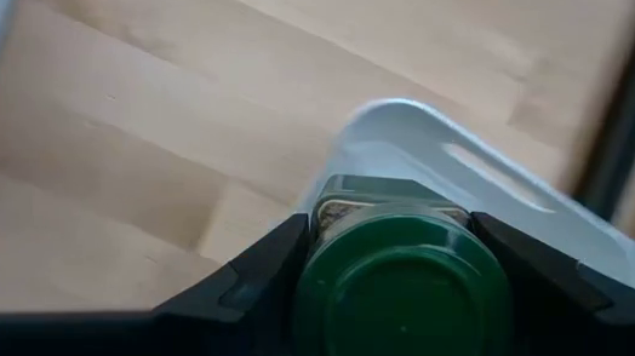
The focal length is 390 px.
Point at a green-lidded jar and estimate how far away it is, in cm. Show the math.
Location: (400, 299)
Edges: (298, 279), (507, 279)
Apparent size = 507 − 298 = 209 px
Actual size ≈ 4.0 cm
Distance = focal length × actual size / apparent size = 390 × 4.0 / 209 = 7.5 cm
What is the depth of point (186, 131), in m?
0.222
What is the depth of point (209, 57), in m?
0.223
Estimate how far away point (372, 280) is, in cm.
7.2
